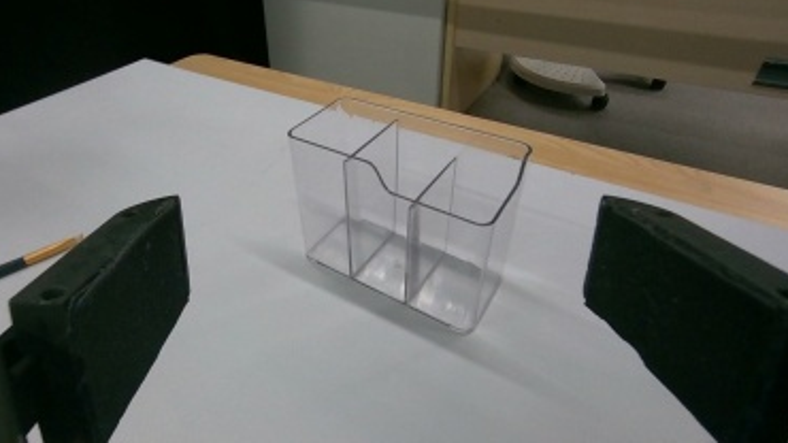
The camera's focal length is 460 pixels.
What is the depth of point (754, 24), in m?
1.075
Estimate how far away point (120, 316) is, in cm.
6.9
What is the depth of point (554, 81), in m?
1.766
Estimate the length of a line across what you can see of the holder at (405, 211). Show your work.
True span ≈ 11.1 cm
Edges: (374, 288), (416, 116)
Span in pixels = √((416 − 374)² + (288 − 116)²) = 177 px
